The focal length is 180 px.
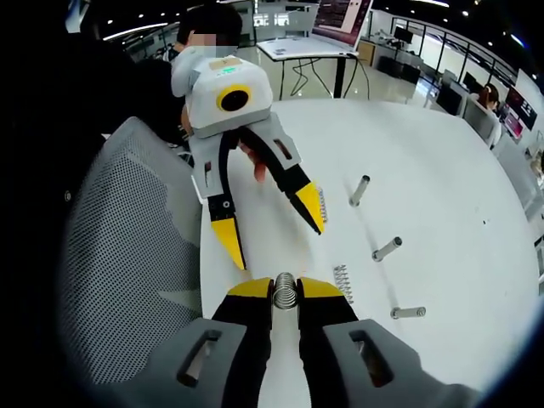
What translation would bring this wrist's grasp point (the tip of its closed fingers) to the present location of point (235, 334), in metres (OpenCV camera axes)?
(-0.020, -0.014, -0.075)

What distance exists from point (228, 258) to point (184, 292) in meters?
0.09

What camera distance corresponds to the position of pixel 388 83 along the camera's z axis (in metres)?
2.69

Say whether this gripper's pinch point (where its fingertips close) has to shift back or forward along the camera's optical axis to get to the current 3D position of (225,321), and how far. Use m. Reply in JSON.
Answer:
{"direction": "back", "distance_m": 0.066}

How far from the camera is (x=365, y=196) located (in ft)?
0.87

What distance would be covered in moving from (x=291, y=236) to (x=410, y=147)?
362mm

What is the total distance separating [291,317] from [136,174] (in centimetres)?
26.4

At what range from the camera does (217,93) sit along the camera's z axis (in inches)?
4.18

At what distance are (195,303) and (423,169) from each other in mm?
495

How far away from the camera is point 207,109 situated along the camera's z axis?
0.383 ft

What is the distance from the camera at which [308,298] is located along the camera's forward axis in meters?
0.08

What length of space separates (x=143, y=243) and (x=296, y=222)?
208 mm

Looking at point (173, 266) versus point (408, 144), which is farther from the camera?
point (408, 144)

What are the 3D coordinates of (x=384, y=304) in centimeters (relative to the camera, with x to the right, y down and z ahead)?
(13.4, 13.2, 17.1)

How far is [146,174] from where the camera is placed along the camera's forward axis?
0.20 m

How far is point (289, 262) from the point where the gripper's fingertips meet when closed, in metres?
0.09

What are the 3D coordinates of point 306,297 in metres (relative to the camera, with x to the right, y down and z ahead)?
(0.014, 0.049, 0.082)

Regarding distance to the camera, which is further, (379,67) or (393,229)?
(379,67)

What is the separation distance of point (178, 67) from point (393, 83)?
14.607 ft

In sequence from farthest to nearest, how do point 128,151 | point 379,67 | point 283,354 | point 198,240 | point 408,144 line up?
point 379,67 → point 408,144 → point 198,240 → point 128,151 → point 283,354

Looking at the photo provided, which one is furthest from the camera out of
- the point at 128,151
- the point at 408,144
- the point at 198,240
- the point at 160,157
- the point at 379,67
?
the point at 379,67

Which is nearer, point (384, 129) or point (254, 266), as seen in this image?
point (254, 266)

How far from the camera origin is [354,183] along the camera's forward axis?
11.05 inches

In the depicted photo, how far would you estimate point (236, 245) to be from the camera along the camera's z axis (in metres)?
0.15

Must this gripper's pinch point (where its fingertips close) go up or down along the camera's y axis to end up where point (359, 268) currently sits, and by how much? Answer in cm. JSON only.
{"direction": "down", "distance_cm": 2.5}

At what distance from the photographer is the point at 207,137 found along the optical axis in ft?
0.49

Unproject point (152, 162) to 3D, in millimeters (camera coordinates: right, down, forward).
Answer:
(-183, -56, 211)
